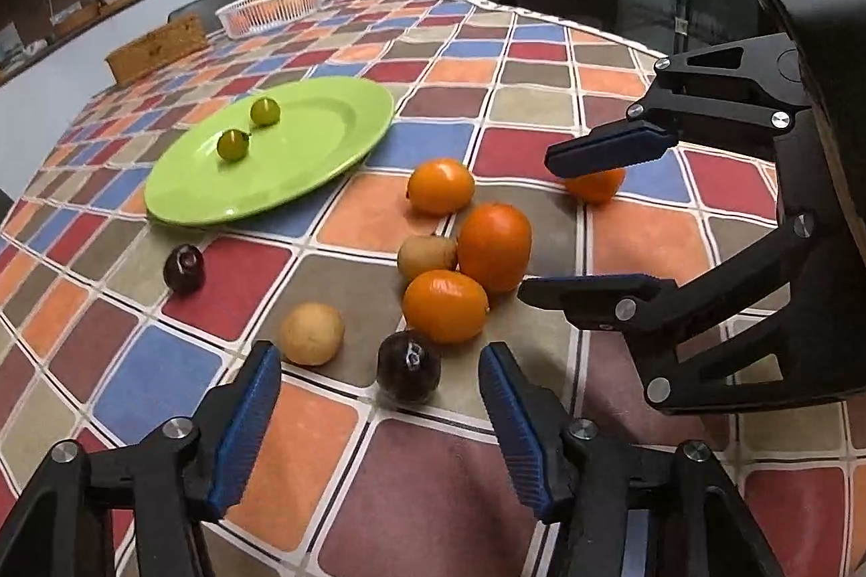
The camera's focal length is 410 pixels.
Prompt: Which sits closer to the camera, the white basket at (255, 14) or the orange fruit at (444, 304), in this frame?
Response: the orange fruit

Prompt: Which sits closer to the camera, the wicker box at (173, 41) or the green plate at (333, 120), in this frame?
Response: the green plate

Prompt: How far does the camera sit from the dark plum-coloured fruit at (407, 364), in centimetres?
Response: about 14.2 centimetres

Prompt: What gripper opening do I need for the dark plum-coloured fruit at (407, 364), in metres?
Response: about 0.023 metres

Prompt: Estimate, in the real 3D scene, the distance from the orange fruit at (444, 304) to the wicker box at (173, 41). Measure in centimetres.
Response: about 98.5 centimetres

